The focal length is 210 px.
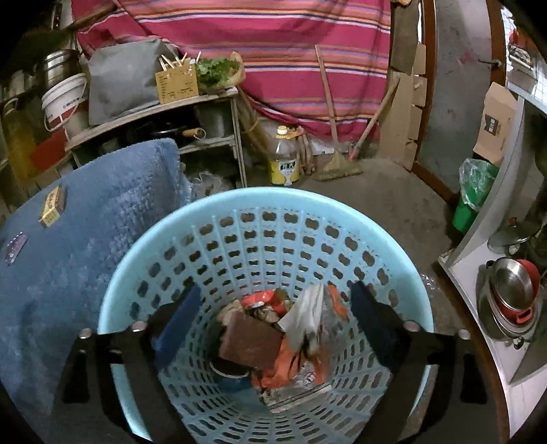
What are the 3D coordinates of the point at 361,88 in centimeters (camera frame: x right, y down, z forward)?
(55.7, -86.7, 105.4)

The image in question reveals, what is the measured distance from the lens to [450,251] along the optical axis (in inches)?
24.40

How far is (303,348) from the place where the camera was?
0.241 metres

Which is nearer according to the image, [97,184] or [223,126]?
[97,184]

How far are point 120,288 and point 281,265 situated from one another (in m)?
0.196

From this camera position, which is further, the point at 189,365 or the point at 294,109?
the point at 294,109

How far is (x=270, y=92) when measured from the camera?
1009 mm

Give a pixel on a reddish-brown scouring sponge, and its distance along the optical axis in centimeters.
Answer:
[252,341], 22.4 centimeters

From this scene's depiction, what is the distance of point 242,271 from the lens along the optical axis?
0.906 ft

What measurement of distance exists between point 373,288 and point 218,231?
0.172 metres

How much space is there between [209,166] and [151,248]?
0.887 meters

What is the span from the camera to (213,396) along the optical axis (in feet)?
0.640

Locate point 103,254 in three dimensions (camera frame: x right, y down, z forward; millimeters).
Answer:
(-174, 31, 161)

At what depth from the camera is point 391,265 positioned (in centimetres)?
15.9

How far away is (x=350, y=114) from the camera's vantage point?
1167 mm

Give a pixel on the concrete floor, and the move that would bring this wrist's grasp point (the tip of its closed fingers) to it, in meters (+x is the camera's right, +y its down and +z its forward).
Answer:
(382, 192), offset (0.629, -0.224, 0.978)

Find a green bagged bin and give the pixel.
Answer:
(472, 195)

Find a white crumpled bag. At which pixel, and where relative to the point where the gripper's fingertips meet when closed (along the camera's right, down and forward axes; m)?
(306, 316), offset (0.038, 0.078, 0.113)

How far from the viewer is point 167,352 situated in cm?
6.8

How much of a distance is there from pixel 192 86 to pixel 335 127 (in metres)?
0.847

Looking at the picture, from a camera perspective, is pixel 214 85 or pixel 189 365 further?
pixel 214 85
